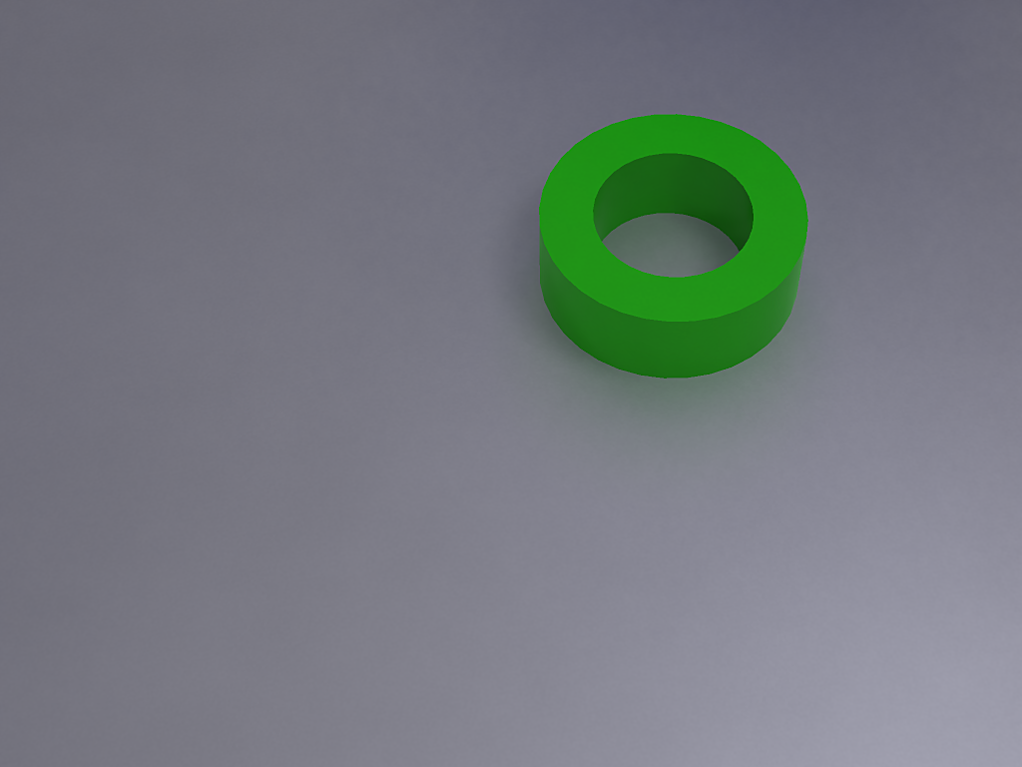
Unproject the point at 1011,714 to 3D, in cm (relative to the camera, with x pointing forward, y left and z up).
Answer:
(33.8, -8.9, -5.9)

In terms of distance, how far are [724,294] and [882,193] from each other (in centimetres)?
5.9

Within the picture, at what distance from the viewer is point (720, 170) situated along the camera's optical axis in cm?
38.7

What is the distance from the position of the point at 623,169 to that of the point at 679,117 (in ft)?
0.06

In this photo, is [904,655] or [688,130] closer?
[904,655]

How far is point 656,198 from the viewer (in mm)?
400

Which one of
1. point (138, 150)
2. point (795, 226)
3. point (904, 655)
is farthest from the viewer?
point (138, 150)

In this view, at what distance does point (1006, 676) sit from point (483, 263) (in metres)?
0.14

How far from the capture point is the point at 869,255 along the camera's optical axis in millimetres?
397

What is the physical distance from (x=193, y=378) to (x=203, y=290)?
22mm

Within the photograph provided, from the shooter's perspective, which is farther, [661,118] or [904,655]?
[661,118]

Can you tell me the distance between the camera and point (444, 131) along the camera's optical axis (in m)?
0.42

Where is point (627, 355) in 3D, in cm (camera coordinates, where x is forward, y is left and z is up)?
(37.7, -2.3, 0.6)

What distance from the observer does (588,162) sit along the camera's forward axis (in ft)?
1.27

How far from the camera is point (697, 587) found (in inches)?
13.91

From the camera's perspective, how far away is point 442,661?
34.6 centimetres

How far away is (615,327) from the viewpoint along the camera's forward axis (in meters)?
0.37

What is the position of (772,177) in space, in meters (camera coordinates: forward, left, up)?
(0.385, -0.053, 0.042)

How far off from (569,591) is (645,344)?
52 millimetres

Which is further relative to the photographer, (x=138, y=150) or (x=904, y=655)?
(x=138, y=150)

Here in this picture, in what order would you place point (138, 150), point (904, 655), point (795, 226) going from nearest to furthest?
point (904, 655), point (795, 226), point (138, 150)

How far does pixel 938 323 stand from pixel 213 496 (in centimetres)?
15.0

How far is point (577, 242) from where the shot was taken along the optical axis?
1.234ft
